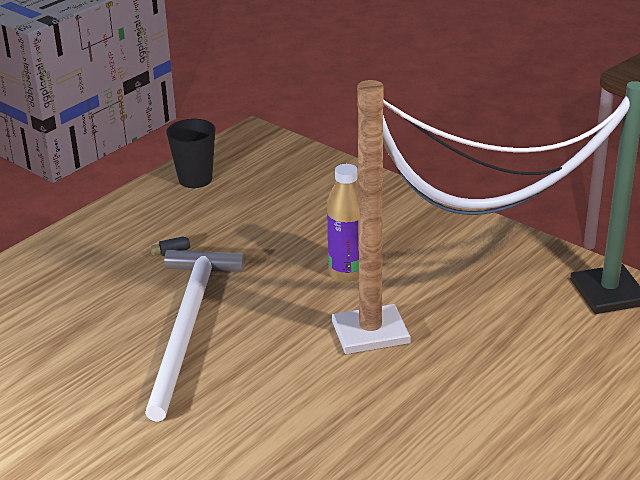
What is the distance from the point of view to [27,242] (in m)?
1.805

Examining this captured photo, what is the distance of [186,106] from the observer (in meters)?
3.658

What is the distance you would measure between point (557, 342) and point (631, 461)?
224 millimetres

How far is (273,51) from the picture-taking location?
12.995 feet

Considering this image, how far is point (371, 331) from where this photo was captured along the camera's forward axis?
5.207 feet

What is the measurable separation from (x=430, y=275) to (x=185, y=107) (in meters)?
2.067

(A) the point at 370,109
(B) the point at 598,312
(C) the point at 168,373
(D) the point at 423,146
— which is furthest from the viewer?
(D) the point at 423,146

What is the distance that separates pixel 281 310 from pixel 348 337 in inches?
4.75

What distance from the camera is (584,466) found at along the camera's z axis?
54.99 inches

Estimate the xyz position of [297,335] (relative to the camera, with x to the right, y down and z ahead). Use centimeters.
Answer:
(-3.0, 12.5, 160.8)

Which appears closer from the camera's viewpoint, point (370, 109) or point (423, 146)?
point (370, 109)

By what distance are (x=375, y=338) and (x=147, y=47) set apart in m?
2.012

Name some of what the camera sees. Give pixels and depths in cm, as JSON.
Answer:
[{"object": "cup", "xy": [192, 151], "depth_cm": 187.4}, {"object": "bottle", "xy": [343, 225], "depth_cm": 165.3}]

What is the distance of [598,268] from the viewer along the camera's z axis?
169.1cm

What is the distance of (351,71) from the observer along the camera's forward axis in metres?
3.827

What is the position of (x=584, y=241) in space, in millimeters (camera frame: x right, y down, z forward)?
(646, 4, 2989)

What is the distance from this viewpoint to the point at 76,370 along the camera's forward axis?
1.559m

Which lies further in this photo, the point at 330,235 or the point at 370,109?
the point at 330,235
